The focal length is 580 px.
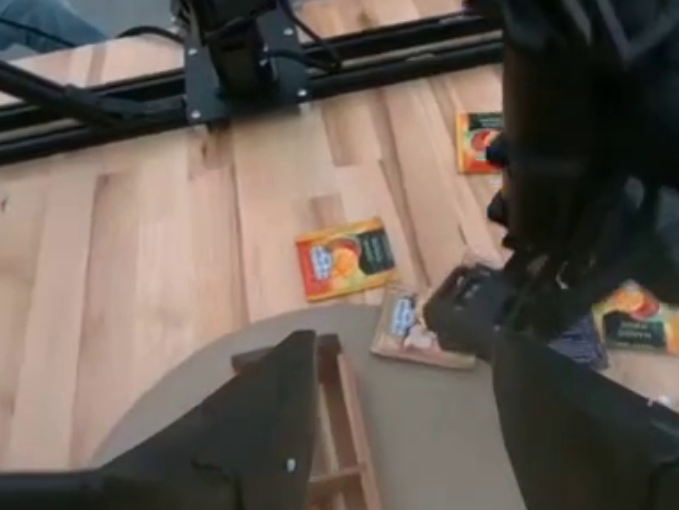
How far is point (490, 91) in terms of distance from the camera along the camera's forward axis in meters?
0.577

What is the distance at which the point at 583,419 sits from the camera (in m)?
0.073

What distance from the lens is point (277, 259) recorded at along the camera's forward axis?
1.600 feet

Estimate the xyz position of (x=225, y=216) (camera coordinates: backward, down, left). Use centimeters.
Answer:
(-52.2, -3.4, 10.2)

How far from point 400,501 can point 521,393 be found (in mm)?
306

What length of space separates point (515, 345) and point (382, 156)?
0.457 meters

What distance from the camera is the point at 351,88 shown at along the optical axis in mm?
599

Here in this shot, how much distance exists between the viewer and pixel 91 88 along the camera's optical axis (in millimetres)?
609

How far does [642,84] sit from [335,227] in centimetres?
32.2

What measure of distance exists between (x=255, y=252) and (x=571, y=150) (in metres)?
0.312

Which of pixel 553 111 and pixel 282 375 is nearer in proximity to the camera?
pixel 282 375

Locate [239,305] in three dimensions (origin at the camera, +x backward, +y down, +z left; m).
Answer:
(-0.467, 0.041, 0.080)

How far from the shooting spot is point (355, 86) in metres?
0.599

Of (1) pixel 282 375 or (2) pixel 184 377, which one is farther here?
(2) pixel 184 377

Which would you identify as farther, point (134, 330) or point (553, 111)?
point (134, 330)

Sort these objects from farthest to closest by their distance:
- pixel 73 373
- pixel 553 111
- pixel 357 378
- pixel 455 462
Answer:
pixel 73 373 > pixel 357 378 > pixel 455 462 > pixel 553 111

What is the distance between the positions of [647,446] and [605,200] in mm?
204

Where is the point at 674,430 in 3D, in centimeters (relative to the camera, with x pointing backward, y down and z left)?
(-6.6, 2.1, -4.0)

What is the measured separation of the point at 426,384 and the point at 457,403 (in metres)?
0.025

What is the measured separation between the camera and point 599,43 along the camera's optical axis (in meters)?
0.191

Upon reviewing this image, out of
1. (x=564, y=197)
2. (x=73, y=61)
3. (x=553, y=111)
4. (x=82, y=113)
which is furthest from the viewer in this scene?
(x=73, y=61)

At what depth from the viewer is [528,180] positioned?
0.261 meters

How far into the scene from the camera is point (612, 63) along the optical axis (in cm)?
19.4
